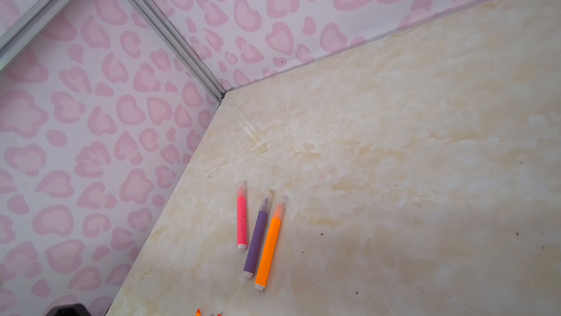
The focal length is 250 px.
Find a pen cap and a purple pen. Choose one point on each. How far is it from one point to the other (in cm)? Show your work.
Pen cap: pixel (264, 208), depth ≈ 40.4 cm
Purple pen: pixel (257, 237), depth ≈ 37.8 cm
Gap across the image ≈ 4.2 cm
Depth gap = 40.4 - 37.8 = 2.6 cm
Distance = √(gap across the image² + depth gap²) = √(4.2² + 2.6²) = 4.9 cm
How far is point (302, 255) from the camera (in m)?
0.33
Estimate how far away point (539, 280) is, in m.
0.20
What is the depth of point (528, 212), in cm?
21.8
